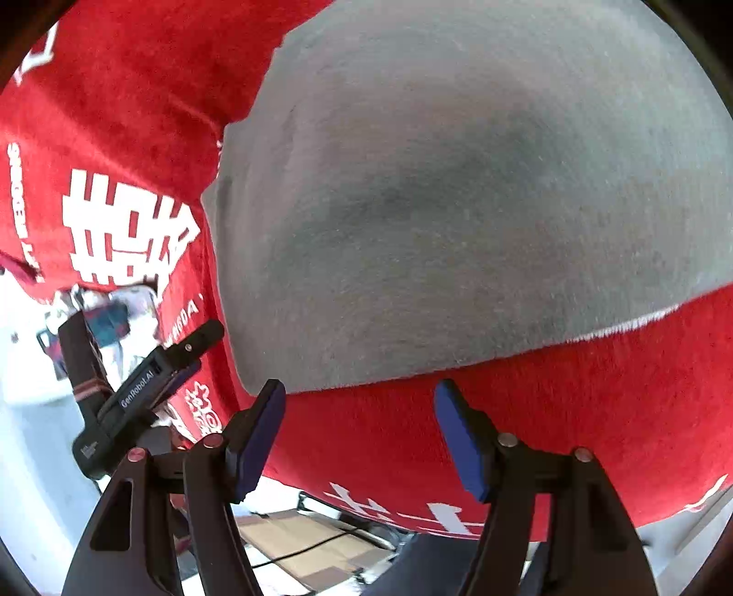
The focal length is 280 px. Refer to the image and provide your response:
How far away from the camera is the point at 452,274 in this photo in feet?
0.361

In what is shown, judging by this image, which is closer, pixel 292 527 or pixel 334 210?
pixel 334 210

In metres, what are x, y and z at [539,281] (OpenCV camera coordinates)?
(0.065, -0.012, 0.087)

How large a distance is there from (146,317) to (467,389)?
0.727 meters

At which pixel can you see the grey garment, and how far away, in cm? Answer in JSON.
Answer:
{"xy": [458, 183], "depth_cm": 10.3}

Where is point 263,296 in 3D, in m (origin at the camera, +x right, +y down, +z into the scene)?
(-0.070, -0.012, 0.200)

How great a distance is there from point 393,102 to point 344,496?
11.61 inches

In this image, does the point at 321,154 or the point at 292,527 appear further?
the point at 292,527

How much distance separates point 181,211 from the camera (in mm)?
410

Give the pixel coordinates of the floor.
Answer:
[265,497]

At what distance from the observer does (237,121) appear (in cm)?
24.6

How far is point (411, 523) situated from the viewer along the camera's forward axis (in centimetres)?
17.7

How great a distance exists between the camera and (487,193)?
95mm

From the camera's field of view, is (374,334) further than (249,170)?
No

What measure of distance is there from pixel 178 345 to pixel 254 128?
0.648ft

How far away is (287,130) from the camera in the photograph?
173 millimetres

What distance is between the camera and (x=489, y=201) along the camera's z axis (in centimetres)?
9.5

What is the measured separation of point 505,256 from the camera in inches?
3.73

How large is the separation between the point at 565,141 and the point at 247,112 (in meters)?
0.305
